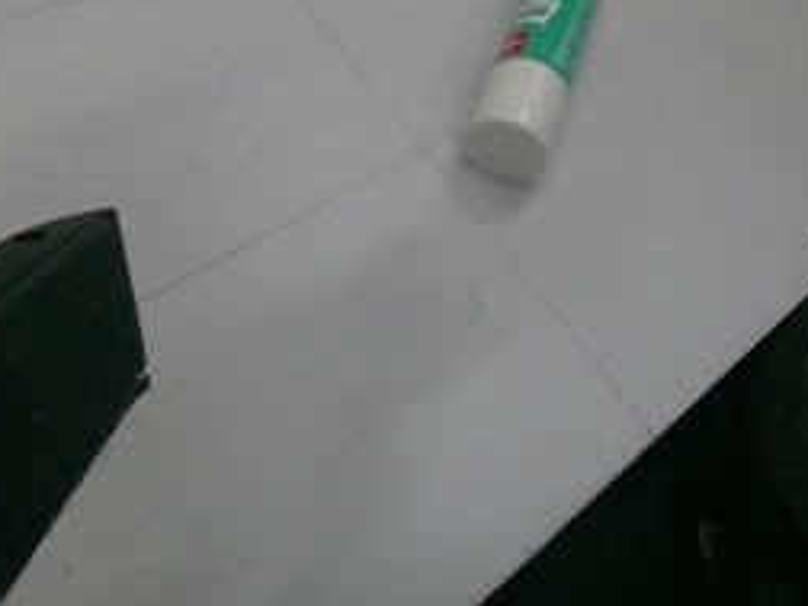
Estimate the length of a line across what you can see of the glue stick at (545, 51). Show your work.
Real span ~ 2.2 cm
Edge pixels: (507, 36), (576, 64)
Span in pixels = sqrt((576 - 507)**2 + (64 - 36)**2) = 74 px
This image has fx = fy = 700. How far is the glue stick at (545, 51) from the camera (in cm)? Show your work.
Distance = focal length * real span / span in pixels = 700 * 2.2 / 74 = 20.8 cm
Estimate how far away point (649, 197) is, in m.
0.228
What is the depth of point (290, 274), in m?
0.185
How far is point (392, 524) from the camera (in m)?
0.166
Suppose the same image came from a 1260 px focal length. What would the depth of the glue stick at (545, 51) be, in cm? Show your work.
Distance = focal length * real span / span in pixels = 1260 * 2.2 / 74 = 37.5 cm
